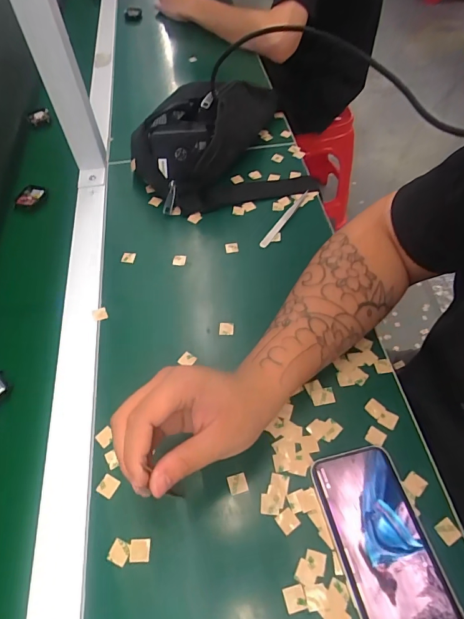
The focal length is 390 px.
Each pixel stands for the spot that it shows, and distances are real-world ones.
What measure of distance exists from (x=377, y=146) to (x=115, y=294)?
1819mm

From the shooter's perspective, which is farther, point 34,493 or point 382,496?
point 34,493

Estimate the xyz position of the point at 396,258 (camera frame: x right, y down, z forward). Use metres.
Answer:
(0.164, -0.051, 0.390)

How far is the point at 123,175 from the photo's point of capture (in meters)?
0.584

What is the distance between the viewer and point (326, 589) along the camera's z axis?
11.51 inches

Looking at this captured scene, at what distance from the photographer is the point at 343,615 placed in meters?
0.284

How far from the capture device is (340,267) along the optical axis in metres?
0.379

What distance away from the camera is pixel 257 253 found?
0.500m

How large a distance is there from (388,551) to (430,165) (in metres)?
1.758

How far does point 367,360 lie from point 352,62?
42.29 inches

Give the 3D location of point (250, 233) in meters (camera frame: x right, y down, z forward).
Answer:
(0.024, -0.101, 0.517)

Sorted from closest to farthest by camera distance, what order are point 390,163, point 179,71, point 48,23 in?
1. point 48,23
2. point 179,71
3. point 390,163

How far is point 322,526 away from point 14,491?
2.888 feet

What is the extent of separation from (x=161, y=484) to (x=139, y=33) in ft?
3.529

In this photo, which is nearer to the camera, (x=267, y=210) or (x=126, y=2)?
(x=267, y=210)

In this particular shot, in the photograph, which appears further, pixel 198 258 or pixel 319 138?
pixel 319 138

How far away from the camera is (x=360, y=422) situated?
367mm

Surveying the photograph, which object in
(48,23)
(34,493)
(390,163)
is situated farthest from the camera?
(390,163)

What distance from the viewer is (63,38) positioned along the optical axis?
46.9 centimetres

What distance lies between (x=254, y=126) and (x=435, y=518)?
578 mm

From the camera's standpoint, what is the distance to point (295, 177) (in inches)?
23.08

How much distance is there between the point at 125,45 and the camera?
3.159 ft

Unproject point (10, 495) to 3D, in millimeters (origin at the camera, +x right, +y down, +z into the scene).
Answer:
(-520, 435, 914)
